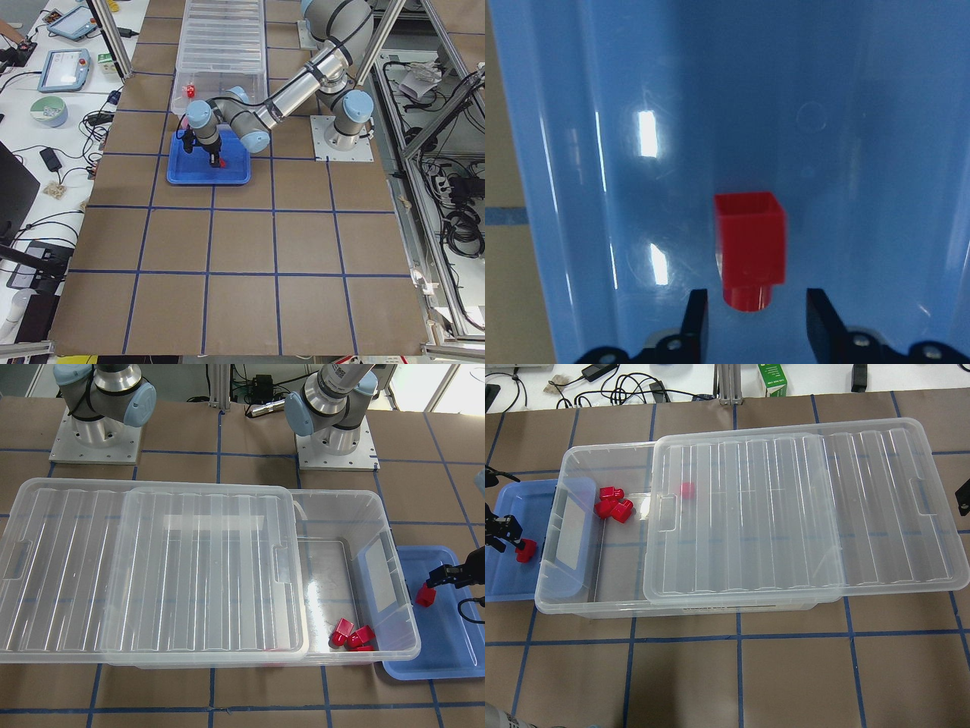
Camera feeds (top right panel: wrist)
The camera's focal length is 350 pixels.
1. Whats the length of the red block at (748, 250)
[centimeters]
5.9
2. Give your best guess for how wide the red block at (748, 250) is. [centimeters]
3.0
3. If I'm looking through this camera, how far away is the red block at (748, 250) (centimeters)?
15.9
